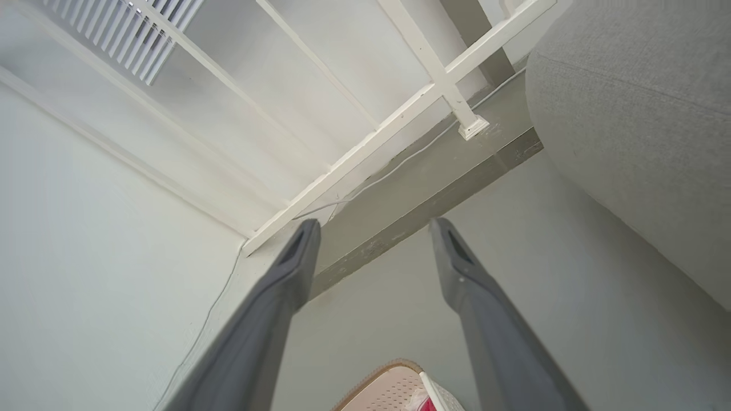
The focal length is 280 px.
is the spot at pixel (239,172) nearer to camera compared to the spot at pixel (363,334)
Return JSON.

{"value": false}

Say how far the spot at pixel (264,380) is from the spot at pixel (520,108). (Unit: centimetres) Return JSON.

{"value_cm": 81.1}

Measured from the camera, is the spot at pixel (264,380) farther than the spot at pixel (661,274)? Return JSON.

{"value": false}

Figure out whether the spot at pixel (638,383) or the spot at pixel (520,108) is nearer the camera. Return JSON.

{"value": "spot at pixel (638,383)"}

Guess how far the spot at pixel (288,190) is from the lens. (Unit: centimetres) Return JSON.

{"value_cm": 110.7}

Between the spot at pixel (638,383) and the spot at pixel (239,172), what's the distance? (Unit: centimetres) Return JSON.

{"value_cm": 95.0}

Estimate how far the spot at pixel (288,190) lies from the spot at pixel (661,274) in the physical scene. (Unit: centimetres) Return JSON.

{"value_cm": 103.9}

